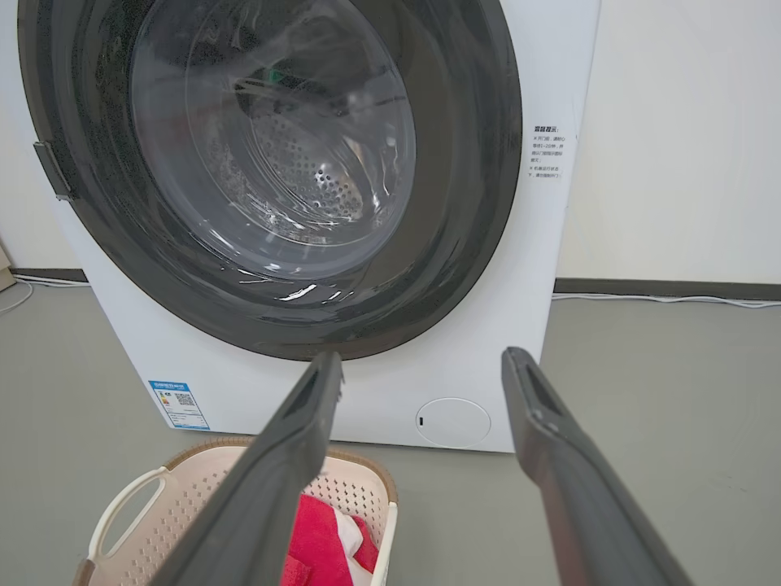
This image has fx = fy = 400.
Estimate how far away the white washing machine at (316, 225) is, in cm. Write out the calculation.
Real size ~ 61.9 cm
Endpoints: (60, 225), (562, 225)
Size in the image = 562 - 60 = 502 px
Depth = focal length * real size / size in the image = 400 * 61.9 / 502 = 49.3 cm
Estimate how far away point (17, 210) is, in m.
1.202
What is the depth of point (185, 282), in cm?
51.1
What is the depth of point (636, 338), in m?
0.982
